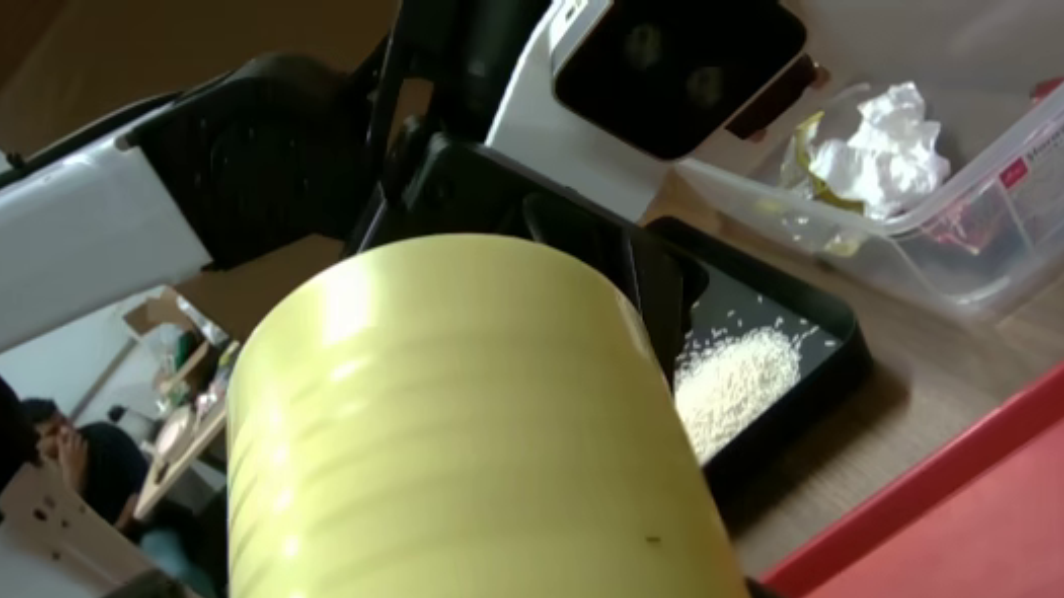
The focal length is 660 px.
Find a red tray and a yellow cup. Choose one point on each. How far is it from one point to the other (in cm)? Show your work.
Red tray: pixel (949, 576), depth ≈ 30.5 cm
Yellow cup: pixel (485, 576), depth ≈ 6.6 cm
Gap in the image plane ≈ 24.5 cm
Depth gap = 30.5 - 6.6 = 23.9 cm
Distance = √(gap in the image plane² + depth gap²) = √(24.5² + 23.9²) = 34.2 cm
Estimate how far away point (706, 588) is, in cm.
7.2
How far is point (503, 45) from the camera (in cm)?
21.6
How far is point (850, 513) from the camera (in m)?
0.342
